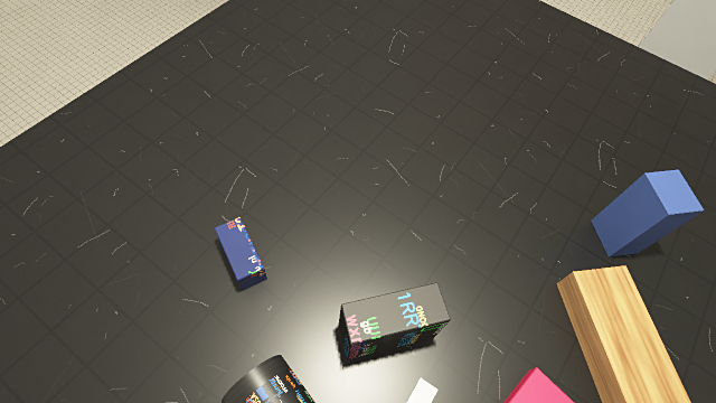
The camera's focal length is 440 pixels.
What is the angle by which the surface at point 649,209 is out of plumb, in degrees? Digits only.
0
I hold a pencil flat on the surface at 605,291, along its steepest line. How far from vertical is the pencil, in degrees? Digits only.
90
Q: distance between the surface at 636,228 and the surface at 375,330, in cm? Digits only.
29.1
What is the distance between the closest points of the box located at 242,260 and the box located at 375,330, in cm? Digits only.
8.6
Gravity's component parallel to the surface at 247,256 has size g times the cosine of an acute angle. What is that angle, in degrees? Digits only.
90
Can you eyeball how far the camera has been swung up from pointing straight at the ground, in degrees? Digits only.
31
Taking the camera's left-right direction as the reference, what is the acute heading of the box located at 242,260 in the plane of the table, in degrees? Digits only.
61
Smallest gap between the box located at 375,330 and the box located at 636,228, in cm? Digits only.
22.2
